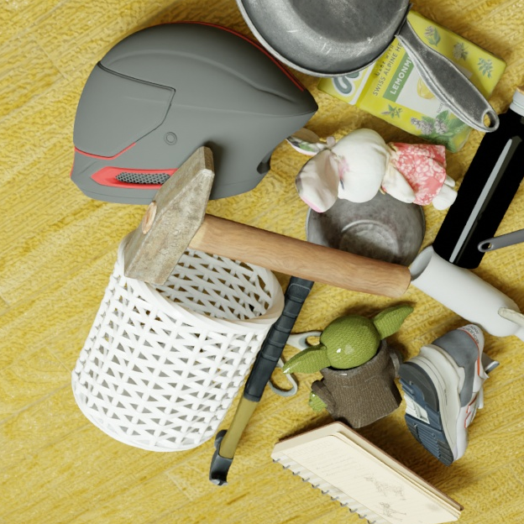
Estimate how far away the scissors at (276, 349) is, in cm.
99.2
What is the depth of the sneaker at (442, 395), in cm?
98.1
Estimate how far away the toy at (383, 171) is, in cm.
83.6
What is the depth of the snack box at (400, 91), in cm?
83.4
